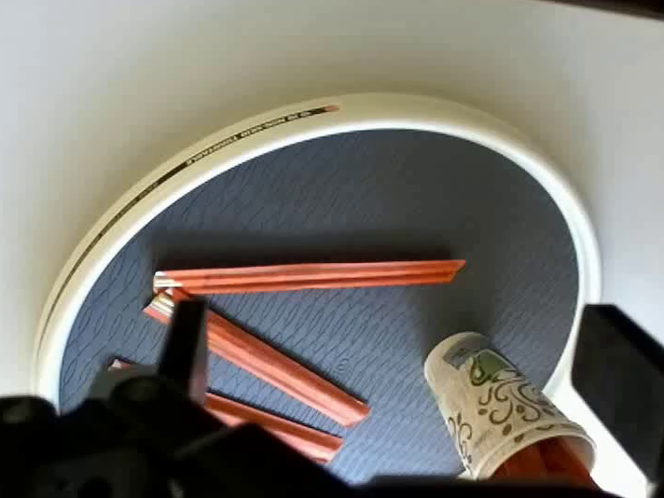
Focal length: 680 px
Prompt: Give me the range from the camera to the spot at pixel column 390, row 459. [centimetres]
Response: 63 cm.

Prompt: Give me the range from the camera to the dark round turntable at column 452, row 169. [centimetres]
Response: 47 cm.

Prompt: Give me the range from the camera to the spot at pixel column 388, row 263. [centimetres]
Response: 49 cm.

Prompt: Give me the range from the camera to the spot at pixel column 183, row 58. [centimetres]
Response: 39 cm.

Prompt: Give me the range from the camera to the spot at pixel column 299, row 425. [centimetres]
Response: 56 cm.

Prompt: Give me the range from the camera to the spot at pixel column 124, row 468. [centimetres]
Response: 11 cm.

